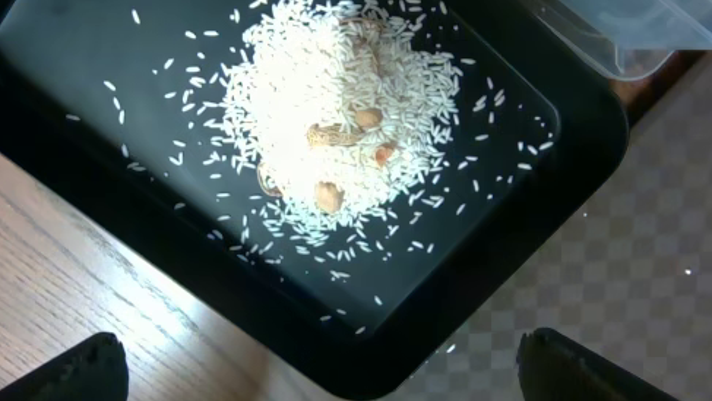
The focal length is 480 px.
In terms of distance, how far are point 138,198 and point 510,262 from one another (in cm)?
18.8

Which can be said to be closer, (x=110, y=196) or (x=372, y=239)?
(x=110, y=196)

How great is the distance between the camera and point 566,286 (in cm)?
27.0

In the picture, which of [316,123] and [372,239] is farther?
[372,239]

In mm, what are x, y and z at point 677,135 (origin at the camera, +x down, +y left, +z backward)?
(-33, -162, -250)

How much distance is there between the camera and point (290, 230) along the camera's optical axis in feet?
0.821

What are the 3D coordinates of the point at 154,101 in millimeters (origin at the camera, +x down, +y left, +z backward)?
(-49, 101, -228)

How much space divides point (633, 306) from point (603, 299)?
0.018m

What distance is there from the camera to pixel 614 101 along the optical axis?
0.666 ft

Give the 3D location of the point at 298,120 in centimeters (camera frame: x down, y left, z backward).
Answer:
(-3.9, 2.9, -23.2)

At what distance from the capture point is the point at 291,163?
23.8cm

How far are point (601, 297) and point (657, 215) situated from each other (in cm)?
5.2

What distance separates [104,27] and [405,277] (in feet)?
0.652

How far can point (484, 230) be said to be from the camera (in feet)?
0.838

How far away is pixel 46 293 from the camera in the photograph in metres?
0.254

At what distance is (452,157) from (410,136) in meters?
0.025

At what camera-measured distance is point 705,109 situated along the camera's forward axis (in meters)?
0.248

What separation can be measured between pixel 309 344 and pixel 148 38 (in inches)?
6.84

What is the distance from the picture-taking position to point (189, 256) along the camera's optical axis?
23.4cm

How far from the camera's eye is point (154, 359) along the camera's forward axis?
10.63 inches

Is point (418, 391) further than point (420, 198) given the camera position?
Yes
